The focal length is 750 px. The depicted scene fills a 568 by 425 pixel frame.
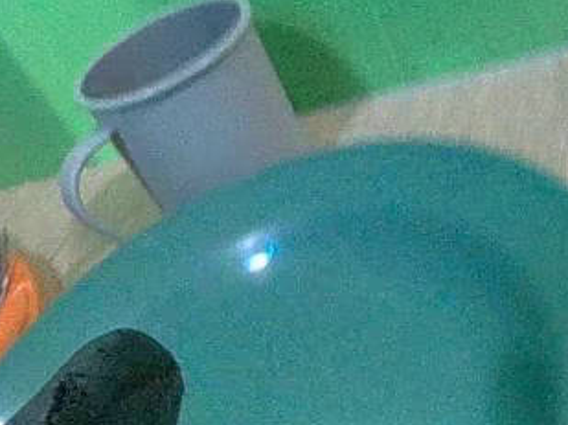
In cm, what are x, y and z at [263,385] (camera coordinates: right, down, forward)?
(-0.7, 5.9, 25.2)

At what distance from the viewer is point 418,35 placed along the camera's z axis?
36.7 cm

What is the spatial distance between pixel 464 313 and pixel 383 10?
0.615 ft

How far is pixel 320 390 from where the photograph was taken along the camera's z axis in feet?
0.780

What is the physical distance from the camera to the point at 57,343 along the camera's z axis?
293 millimetres

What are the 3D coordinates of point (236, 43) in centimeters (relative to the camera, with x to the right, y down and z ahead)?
(-1.8, -6.8, 31.3)

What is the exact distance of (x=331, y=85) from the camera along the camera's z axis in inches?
15.68

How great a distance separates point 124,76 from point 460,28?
159 mm

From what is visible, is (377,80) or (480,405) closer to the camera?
(480,405)

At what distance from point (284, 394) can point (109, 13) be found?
0.262m

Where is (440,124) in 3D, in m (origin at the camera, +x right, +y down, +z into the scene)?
(0.074, -0.041, 0.349)

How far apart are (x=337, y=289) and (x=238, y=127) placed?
86 mm

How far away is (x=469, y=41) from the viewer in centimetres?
36.0

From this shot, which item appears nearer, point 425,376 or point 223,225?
point 425,376

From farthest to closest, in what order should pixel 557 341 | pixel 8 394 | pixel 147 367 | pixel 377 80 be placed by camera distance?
pixel 377 80, pixel 8 394, pixel 557 341, pixel 147 367

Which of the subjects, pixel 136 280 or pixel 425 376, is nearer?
pixel 425 376

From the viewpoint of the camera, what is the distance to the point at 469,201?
245mm

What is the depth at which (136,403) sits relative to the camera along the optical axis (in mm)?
89

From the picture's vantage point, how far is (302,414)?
0.766 ft

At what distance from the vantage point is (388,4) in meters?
0.362

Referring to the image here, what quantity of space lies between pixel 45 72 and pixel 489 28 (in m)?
0.264

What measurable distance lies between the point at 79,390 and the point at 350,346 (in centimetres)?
17.1

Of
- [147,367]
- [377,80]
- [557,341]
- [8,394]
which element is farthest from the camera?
[377,80]
